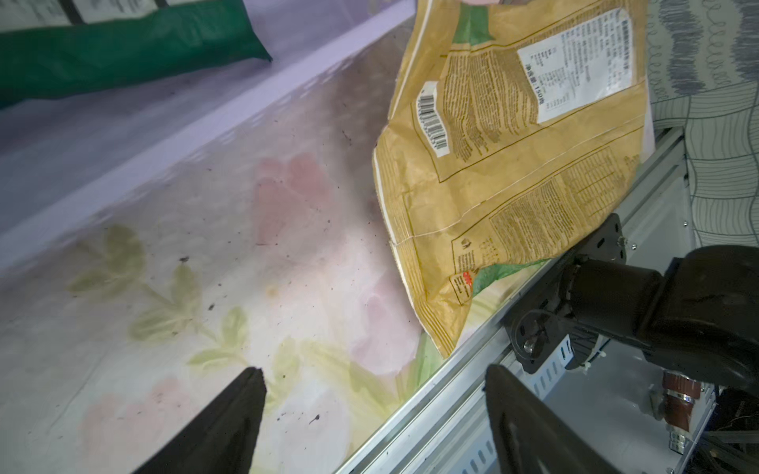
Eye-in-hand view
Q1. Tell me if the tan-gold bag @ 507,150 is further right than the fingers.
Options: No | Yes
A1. Yes

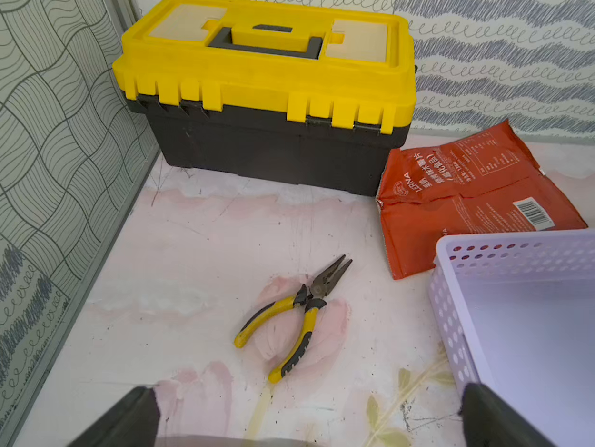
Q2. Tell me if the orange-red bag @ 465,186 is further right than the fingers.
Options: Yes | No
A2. Yes

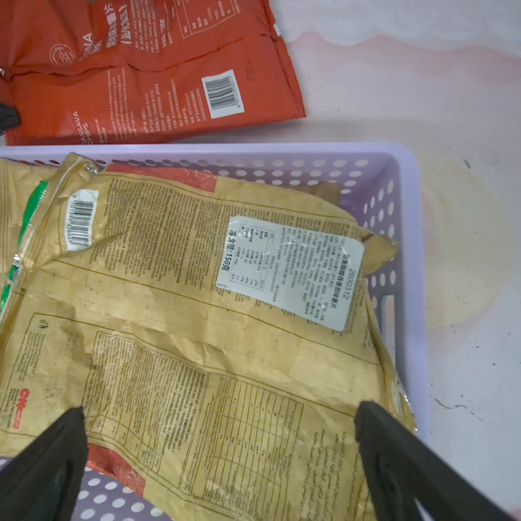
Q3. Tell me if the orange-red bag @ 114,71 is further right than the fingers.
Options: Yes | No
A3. No

